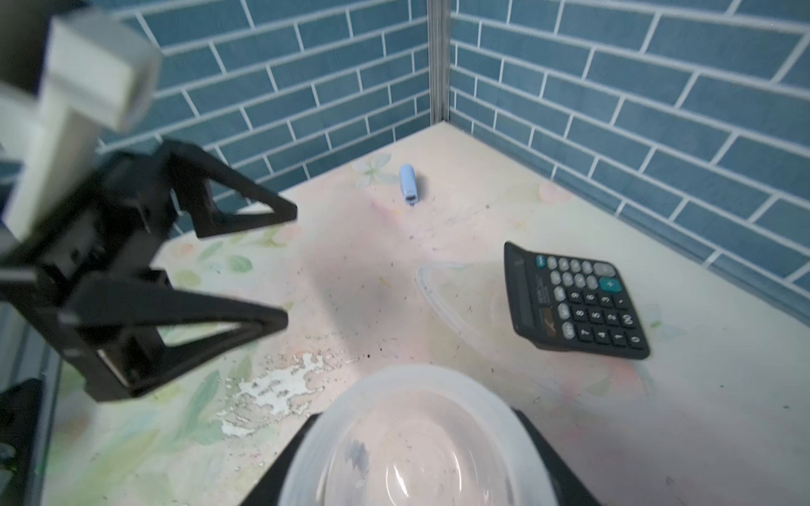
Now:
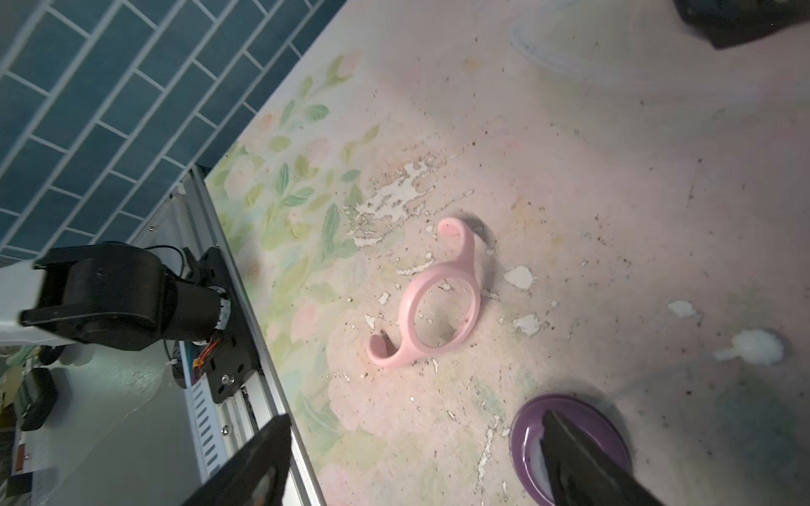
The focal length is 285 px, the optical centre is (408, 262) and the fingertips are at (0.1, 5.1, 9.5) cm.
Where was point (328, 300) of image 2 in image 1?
[157, 501]
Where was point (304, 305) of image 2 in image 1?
[122, 501]
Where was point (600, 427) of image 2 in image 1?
out of view
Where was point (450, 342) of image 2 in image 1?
out of view
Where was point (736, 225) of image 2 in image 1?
out of view
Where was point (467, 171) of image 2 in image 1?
[356, 382]
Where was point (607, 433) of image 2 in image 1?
out of view
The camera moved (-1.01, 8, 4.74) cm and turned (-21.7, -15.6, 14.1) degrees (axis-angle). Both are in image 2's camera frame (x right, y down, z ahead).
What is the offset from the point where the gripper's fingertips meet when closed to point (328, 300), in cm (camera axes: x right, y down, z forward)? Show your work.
Same point in image 1: (157, 501)
Lens distortion: small, but non-square pixels can throw off triangulation
Depth by eye: about 30.3 cm
Right of the camera: about -8.6 cm
Down from the camera: about 3.8 cm
From the fingertips = (right, down, depth) - fingertips = (-8.6, 3.8, 30.3) - (0.1, 5.1, 9.5) = (-8.7, -1.3, 20.8) cm
Between the fingers? no
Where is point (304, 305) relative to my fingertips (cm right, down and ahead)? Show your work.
Same point in image 1: (122, 501)
Lens distortion: small, but non-square pixels can throw off triangulation
Depth by eye: about 31.6 cm
Right of the camera: about -11.6 cm
Down from the camera: about 4.4 cm
From the fingertips = (right, down, depth) - fingertips = (-11.6, 4.4, 31.6) - (0.1, 5.1, 9.5) = (-11.7, -0.7, 22.1) cm
Between the fingers? no
